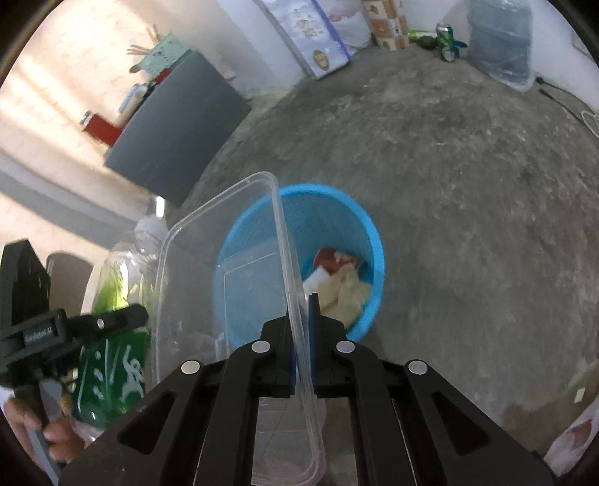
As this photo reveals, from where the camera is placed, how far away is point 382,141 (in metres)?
0.54

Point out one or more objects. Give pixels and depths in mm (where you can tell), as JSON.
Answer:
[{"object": "concrete floor", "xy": [468, 187], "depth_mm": 405}, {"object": "clear plastic box", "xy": [232, 284]}, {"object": "blue bin", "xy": [368, 295]}]

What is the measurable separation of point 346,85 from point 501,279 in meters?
0.79

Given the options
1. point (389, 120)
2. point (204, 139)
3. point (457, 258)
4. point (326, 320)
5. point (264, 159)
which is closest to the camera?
point (326, 320)

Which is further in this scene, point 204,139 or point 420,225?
point 204,139

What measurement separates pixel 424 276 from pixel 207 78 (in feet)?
3.17

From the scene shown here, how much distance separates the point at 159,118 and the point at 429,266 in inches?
37.23

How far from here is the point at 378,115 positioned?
57.4 cm

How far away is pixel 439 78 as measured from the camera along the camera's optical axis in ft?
1.71

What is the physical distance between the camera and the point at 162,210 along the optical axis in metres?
0.94

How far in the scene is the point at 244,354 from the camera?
0.07 m

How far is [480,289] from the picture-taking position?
13.37 inches

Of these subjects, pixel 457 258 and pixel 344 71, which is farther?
pixel 344 71

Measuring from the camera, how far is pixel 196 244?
8.03 inches

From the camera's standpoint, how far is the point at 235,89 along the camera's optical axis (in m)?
0.81

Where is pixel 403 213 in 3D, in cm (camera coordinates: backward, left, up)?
(-45.8, -21.1, 7.2)

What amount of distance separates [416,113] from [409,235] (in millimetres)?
380

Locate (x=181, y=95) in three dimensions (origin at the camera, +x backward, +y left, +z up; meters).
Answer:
(-0.625, 0.455, 0.564)
